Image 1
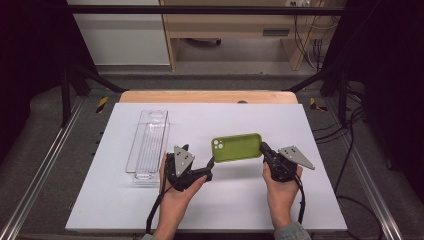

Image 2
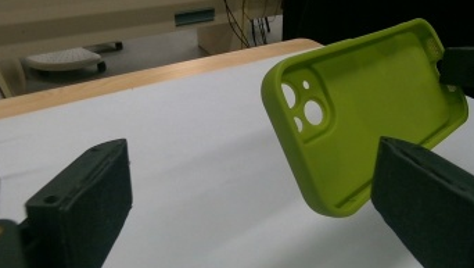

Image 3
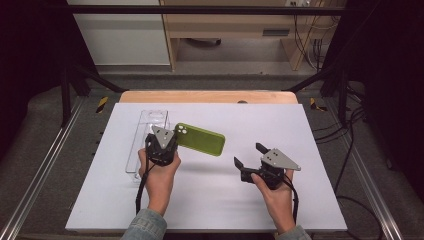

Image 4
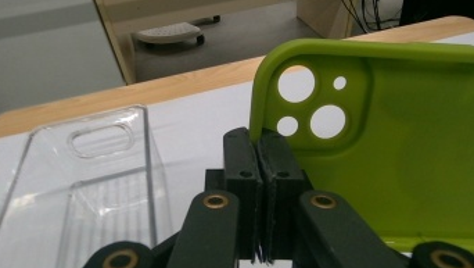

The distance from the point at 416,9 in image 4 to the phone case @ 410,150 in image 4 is 58.8 inches.
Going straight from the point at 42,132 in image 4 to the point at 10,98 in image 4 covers 55.2 inches.
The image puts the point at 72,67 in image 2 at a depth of 66.3 inches.
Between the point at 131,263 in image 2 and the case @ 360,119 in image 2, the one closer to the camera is the case @ 360,119 in image 2.
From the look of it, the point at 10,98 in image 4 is 52.0 inches from the camera.
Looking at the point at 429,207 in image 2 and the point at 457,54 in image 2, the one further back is the point at 457,54 in image 2.
